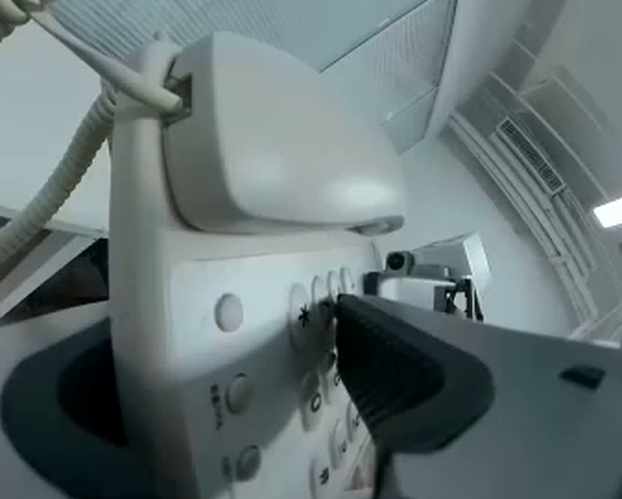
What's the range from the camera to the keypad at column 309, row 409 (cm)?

Around 9.5 cm.

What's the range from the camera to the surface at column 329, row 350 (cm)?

Around 10.7 cm.

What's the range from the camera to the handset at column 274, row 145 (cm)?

Around 5.4 cm.

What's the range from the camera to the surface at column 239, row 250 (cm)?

Around 6.7 cm.

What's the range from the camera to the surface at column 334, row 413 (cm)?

Around 11.1 cm.

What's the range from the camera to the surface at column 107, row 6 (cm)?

Around 42.0 cm.

